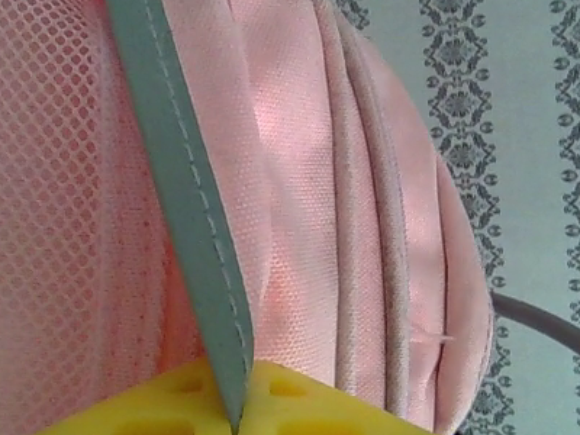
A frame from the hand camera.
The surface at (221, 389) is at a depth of 8 centimetres.
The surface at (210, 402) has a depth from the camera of 8 centimetres.
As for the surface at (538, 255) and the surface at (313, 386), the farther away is the surface at (538, 255).
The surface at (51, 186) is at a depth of 10 centimetres.
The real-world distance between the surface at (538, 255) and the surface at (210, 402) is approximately 65 centimetres.
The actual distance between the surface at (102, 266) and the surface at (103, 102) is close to 3 centimetres.
